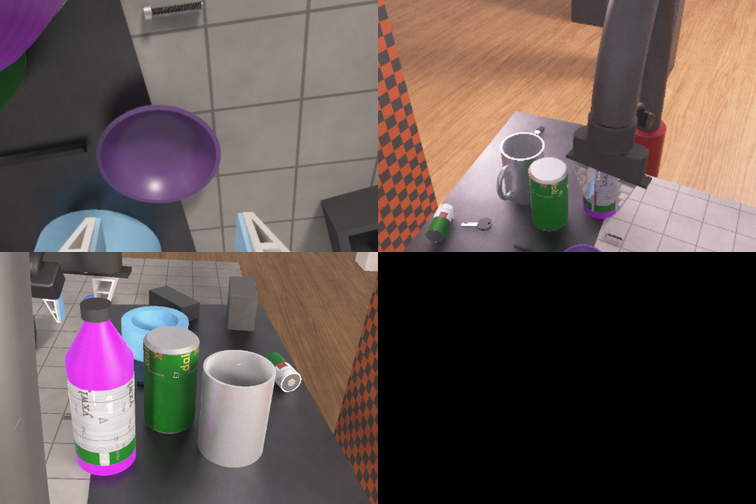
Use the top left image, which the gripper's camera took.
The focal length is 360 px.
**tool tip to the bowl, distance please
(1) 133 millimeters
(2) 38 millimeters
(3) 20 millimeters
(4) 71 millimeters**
1

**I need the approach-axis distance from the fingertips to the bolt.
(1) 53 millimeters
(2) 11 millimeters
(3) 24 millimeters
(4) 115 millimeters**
4

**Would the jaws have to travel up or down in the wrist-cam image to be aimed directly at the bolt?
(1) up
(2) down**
1

